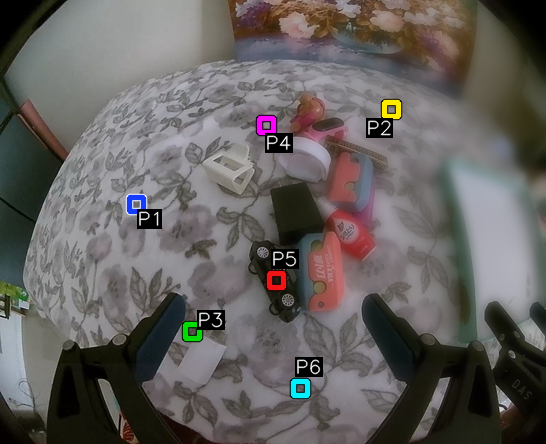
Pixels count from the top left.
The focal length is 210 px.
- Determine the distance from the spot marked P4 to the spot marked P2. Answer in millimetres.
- About 229 mm apart.
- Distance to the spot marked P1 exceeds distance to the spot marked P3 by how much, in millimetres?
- 67 mm farther.
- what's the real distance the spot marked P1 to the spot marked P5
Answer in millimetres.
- I get 229 mm.
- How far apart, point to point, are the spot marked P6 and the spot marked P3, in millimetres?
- It's about 121 mm.
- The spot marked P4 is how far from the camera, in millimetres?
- Close to 282 mm.
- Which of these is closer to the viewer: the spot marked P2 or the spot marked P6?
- The spot marked P6, it seems.
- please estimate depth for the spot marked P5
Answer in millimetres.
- Around 170 mm.
